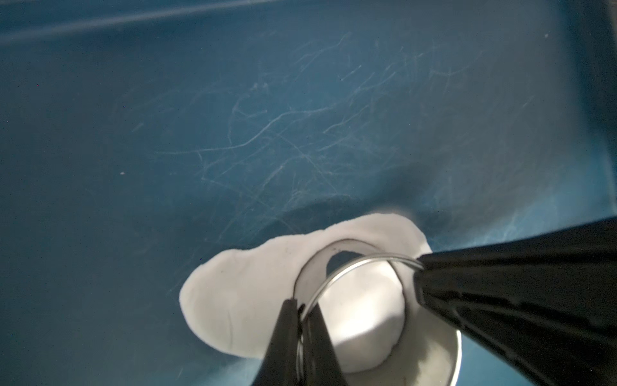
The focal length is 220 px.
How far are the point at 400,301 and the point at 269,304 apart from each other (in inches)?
2.88

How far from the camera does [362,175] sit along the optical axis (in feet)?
0.475

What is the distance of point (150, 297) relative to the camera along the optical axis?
0.414 ft

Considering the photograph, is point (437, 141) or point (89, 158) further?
point (437, 141)

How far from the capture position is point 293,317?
7.8cm

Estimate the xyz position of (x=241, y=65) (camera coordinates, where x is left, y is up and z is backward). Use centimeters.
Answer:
(3.8, 7.1, -13.3)

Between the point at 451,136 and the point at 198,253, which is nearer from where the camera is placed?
the point at 198,253

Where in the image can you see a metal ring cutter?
(314,267)

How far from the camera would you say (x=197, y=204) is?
12.9 centimetres

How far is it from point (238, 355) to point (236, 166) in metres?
0.103

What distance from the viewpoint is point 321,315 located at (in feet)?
0.264

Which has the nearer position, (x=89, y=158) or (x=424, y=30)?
(x=89, y=158)

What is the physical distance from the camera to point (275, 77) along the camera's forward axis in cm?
13.7

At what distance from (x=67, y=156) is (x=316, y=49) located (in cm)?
15.6

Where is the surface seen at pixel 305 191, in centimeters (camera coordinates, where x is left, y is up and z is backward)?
(-0.2, -0.2, -13.9)

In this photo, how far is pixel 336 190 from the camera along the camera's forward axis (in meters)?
0.142

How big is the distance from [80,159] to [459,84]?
9.73 inches

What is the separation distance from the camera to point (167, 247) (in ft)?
0.416
